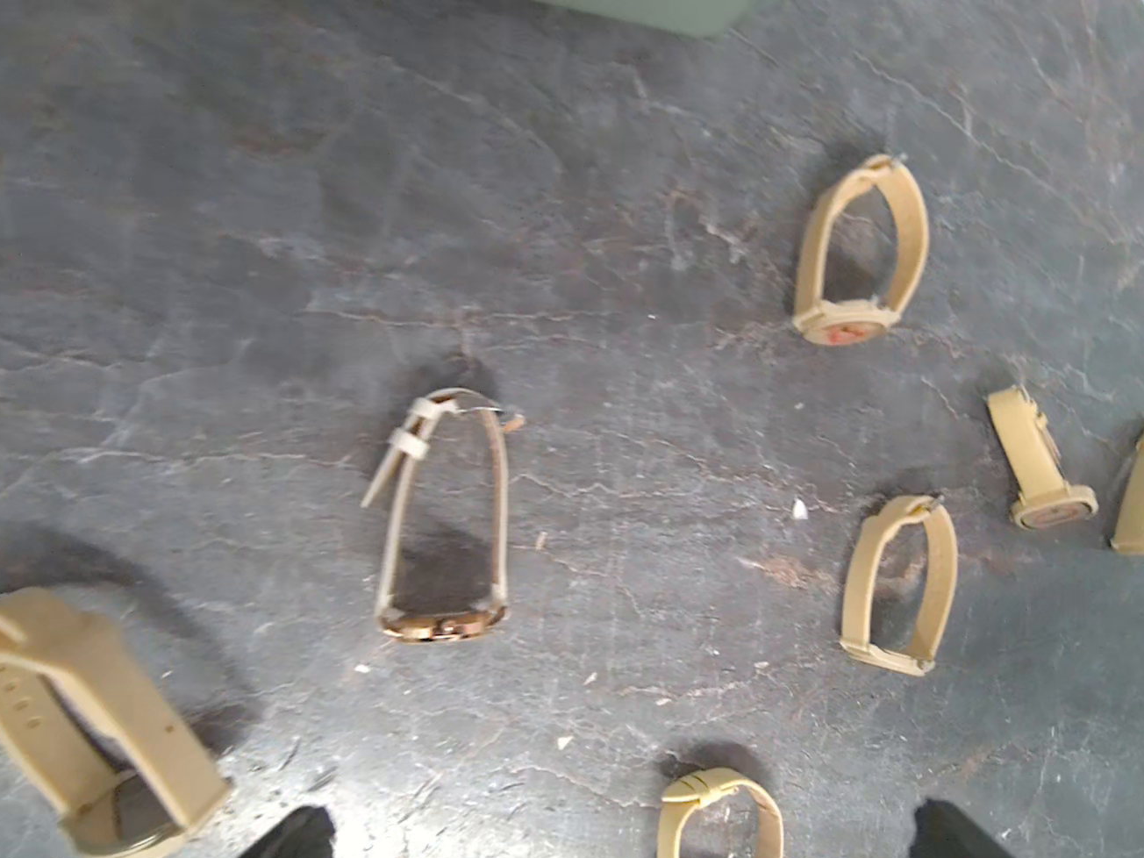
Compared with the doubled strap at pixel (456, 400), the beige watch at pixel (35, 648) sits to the left in the photo.
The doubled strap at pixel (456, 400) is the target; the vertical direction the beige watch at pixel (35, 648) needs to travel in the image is up.
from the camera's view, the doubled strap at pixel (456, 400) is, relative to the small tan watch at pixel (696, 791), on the left.
